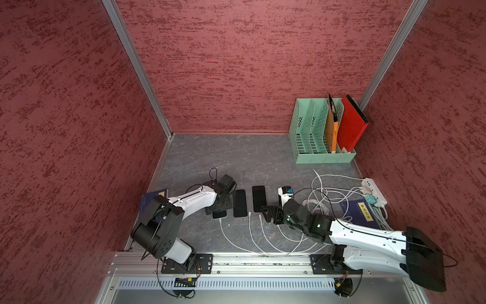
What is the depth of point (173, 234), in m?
0.458
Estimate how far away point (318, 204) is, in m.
0.911
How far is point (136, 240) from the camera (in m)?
0.455
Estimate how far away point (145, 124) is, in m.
0.983
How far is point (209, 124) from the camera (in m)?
1.217
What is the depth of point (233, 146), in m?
1.166
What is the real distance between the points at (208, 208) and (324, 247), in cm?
53.5
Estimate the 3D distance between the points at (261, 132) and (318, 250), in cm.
76.7
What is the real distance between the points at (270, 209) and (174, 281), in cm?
47.4
